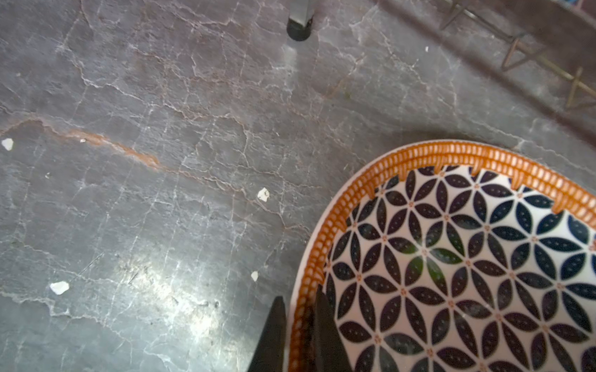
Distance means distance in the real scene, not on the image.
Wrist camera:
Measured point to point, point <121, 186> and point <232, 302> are 8.8 centimetres apart.
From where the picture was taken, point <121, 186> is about 13.4 centimetres away.
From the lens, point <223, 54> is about 14.7 centimetres away.
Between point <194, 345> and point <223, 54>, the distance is 16.0 centimetres.
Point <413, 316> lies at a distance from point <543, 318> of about 7.3 centimetres.
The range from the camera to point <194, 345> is 13.2 centimetres.
